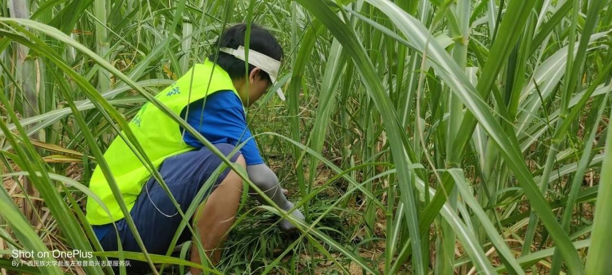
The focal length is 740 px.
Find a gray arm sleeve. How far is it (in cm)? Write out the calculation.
Location: (267, 185)
Edge pixels: (251, 165), (287, 209)
Apparent span = sqrt((287 - 251)^2 + (209 - 165)^2) = 57 px
Real span: about 16.4 cm
Depth = focal length * real span / apparent span = 740 * 16.4 / 57 = 212.9 cm
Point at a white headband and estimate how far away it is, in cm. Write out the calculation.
Location: (259, 63)
Edge pixels: (221, 48), (284, 94)
Apparent span = sqrt((284 - 221)^2 + (94 - 48)^2) = 78 px
Real span: about 23.4 cm
Depth = focal length * real span / apparent span = 740 * 23.4 / 78 = 222.0 cm
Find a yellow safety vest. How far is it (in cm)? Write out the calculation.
Location: (152, 141)
Edge pixels: (87, 220), (214, 64)
Apparent span = sqrt((214 - 87)^2 + (220 - 64)^2) = 201 px
Real span: about 56.9 cm
Depth = focal length * real span / apparent span = 740 * 56.9 / 201 = 209.5 cm
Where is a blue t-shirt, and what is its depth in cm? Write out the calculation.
Location: (215, 129)
Edge pixels: (93, 227), (242, 107)
Apparent span = sqrt((242 - 93)^2 + (227 - 107)^2) = 191 px
Real span: about 55.5 cm
Depth = focal length * real span / apparent span = 740 * 55.5 / 191 = 215.0 cm
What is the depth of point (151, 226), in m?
2.10
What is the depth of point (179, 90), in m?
2.07
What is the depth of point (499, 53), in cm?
116.1
